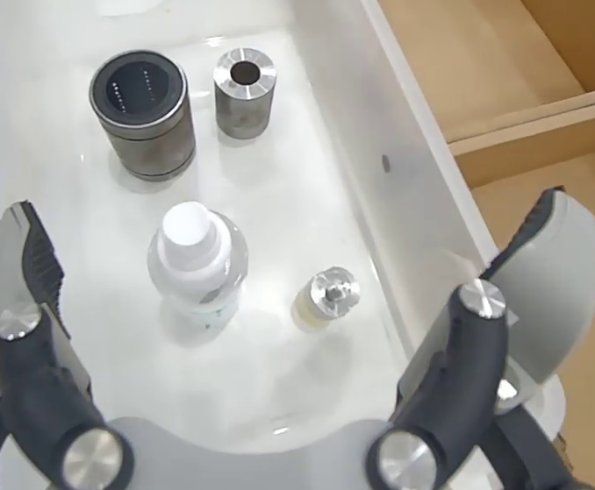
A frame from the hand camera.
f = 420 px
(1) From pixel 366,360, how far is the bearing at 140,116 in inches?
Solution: 7.3 inches
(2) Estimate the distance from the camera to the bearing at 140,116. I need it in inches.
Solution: 7.8 inches
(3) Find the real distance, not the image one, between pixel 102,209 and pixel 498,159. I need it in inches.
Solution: 9.7 inches
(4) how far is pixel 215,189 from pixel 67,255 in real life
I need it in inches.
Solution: 3.8 inches
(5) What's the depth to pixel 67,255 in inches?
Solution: 9.6 inches
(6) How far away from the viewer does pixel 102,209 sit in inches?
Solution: 10.0 inches
